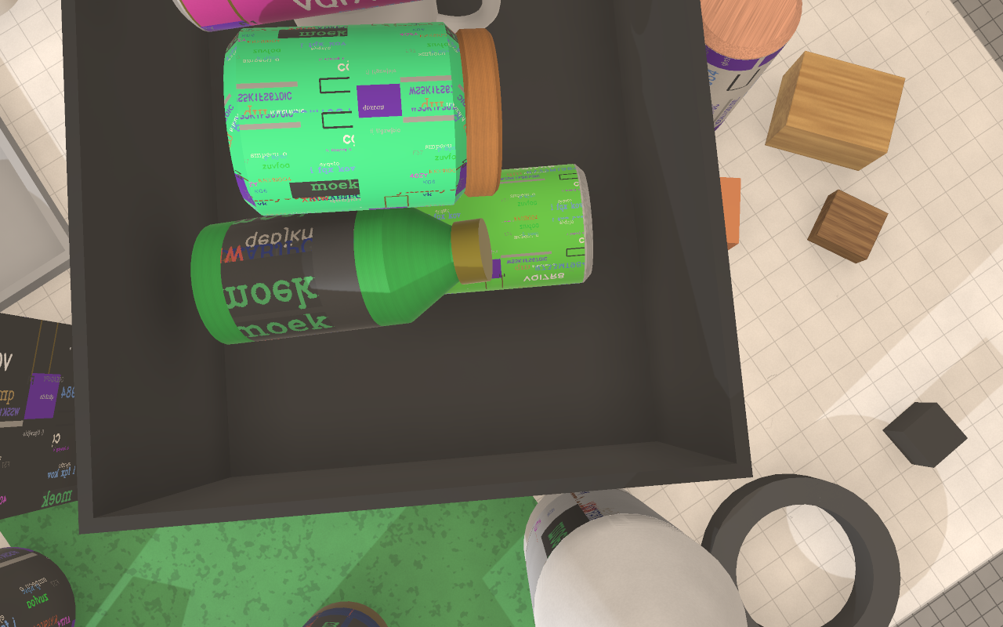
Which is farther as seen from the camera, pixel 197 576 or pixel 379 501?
pixel 197 576

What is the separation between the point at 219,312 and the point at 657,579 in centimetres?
23.4

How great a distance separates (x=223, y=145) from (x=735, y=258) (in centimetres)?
31.6

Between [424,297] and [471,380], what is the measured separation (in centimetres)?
11.5

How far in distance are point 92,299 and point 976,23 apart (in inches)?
59.82

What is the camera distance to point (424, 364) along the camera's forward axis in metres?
0.50

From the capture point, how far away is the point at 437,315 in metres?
0.50

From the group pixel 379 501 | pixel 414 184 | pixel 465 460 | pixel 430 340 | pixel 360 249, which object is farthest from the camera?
pixel 430 340

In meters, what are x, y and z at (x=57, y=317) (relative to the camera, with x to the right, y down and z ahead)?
(-0.265, 0.003, 0.505)

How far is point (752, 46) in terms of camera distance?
15.06 inches

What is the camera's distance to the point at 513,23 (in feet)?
1.70

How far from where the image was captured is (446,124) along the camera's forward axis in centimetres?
34.0

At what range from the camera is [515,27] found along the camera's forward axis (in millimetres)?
518

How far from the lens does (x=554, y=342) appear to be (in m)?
0.50

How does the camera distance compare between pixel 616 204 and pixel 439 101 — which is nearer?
pixel 439 101

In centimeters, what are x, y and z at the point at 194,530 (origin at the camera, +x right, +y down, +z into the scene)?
(-17.8, 12.6, 49.1)

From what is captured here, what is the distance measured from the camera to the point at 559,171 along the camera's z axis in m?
0.45
